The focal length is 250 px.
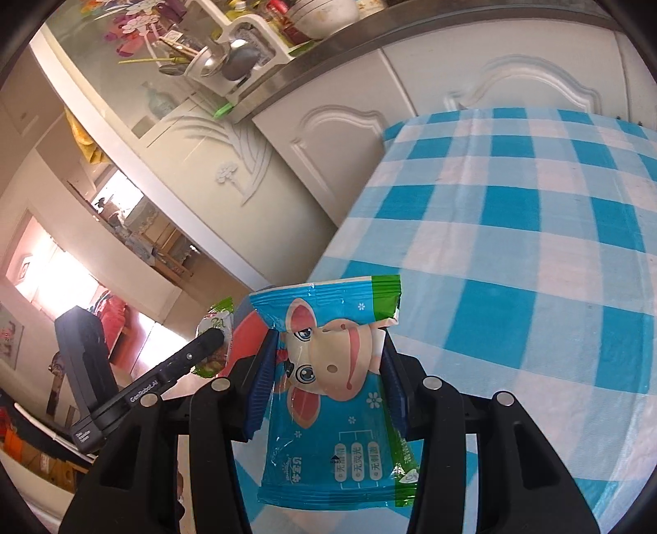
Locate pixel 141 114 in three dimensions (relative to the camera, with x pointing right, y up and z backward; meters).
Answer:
(-0.487, 0.406, -0.417)

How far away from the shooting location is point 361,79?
1.151 feet

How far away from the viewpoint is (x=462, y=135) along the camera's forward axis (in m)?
0.270

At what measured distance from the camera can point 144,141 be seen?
1.446ft

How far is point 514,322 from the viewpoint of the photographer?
13.0 centimetres

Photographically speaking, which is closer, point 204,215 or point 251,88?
point 251,88

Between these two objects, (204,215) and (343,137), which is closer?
(343,137)

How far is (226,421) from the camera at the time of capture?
0.216ft

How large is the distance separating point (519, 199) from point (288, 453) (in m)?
0.251

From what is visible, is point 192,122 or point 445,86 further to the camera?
point 192,122

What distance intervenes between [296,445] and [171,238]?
8.501 feet

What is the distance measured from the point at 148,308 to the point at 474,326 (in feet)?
8.879

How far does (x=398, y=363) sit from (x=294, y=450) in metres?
0.057

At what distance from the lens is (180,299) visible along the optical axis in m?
2.155

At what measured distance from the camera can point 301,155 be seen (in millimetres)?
603

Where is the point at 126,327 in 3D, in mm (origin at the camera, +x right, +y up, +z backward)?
(-3103, -853, -2861)

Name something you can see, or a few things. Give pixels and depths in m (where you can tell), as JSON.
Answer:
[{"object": "cartoon cow", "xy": [333, 390], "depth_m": 0.100}, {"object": "dish rack", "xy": [279, 51]}, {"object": "green packet", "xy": [221, 319], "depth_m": 0.216}, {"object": "blue-checked table", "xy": [513, 230], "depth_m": 0.164}]

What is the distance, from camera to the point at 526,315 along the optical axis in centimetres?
12.7
